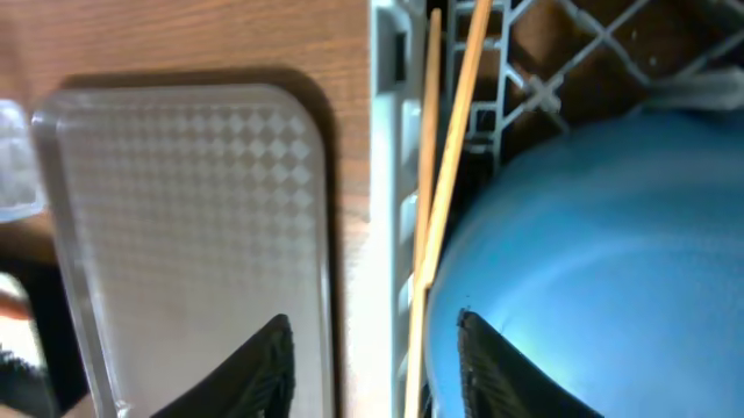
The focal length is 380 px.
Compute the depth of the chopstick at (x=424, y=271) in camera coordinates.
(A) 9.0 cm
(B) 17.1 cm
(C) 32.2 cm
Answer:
B
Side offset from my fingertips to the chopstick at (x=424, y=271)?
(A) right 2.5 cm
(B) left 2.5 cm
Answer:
A
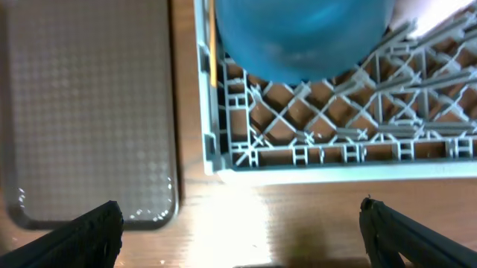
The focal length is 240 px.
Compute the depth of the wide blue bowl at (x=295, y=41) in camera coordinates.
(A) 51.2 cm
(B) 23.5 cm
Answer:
B
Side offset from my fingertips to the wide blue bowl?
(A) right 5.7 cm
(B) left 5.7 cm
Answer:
A
